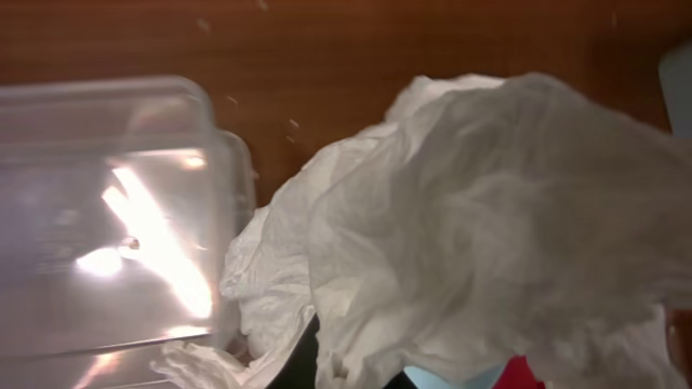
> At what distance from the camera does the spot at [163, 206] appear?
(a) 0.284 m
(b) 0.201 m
a
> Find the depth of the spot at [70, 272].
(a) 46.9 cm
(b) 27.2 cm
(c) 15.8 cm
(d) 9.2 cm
b
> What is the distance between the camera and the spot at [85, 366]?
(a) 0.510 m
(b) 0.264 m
b
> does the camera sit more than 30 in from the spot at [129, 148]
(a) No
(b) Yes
a
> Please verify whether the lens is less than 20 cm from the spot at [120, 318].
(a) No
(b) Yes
a
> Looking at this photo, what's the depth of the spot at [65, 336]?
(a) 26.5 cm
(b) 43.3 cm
a
